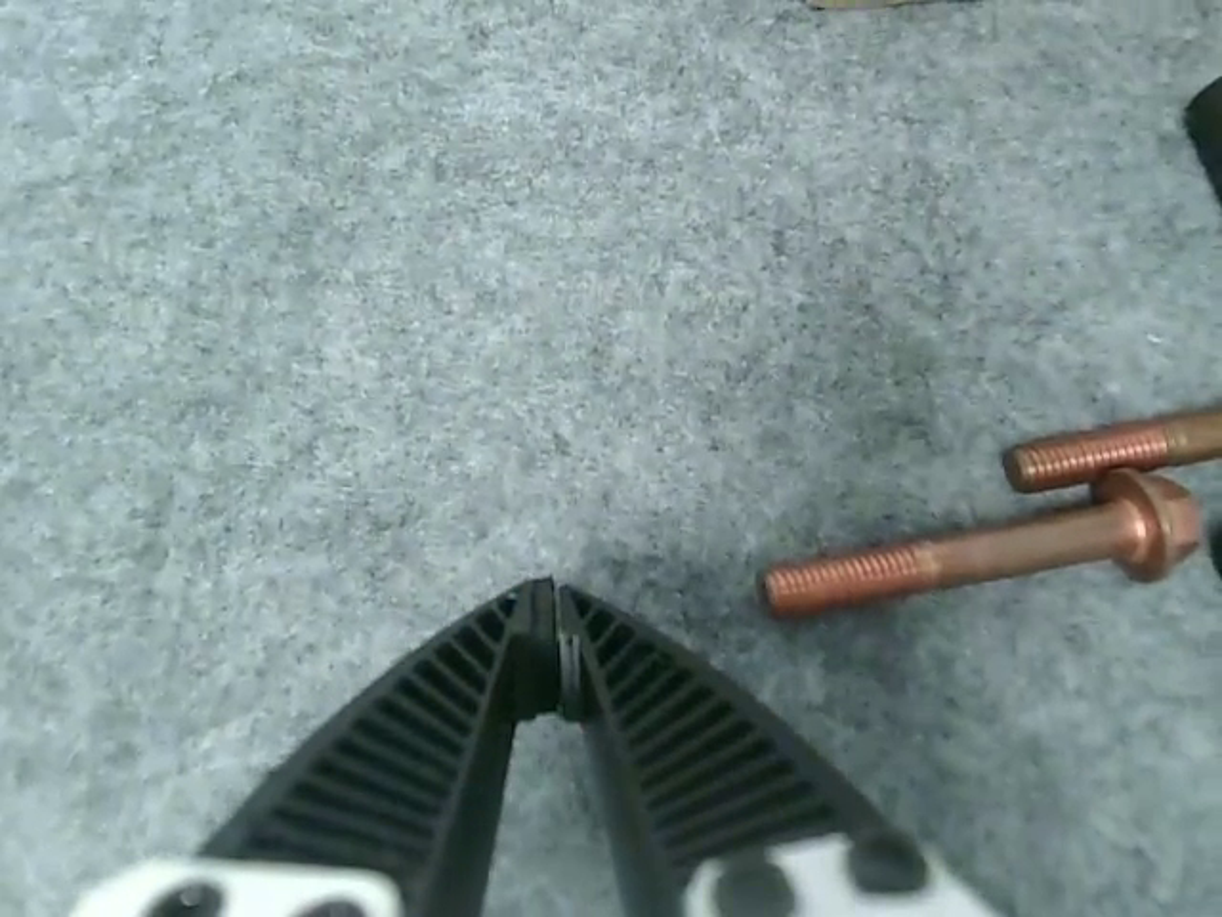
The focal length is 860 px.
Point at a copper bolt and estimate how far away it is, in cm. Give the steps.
Location: (1142, 520)
Edges: (815, 558), (1199, 519)
Size in the image = √((1199 - 815)² + (558 - 519)²) = 386 px
Real size ≈ 6.4 cm
Depth = focal length × real size / size in the image = 860 × 6.4 / 386 = 14.3 cm
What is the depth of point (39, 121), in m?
0.190
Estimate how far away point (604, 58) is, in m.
0.198
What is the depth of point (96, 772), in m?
0.147
